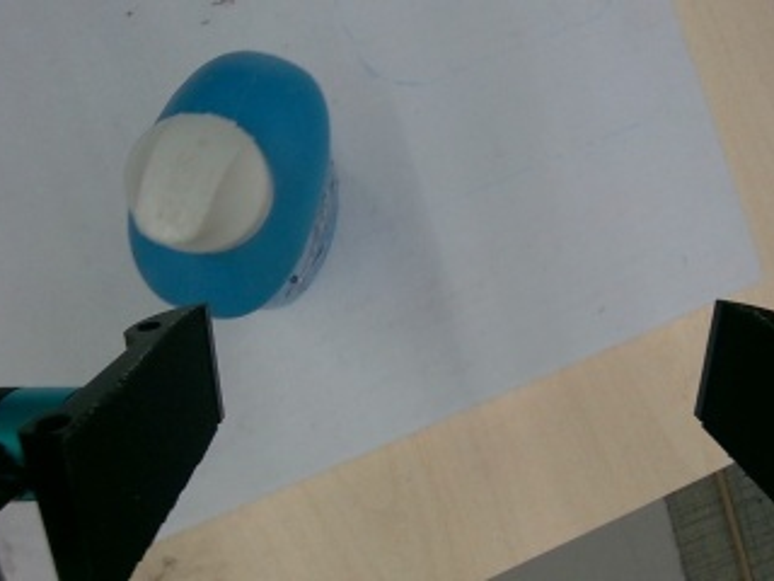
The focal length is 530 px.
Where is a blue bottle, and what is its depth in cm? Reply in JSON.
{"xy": [228, 175], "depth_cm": 12.0}
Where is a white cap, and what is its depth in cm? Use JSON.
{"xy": [197, 173], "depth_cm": 11.6}
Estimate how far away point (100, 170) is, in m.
0.298
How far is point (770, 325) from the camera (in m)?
0.081
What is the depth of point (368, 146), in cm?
31.5
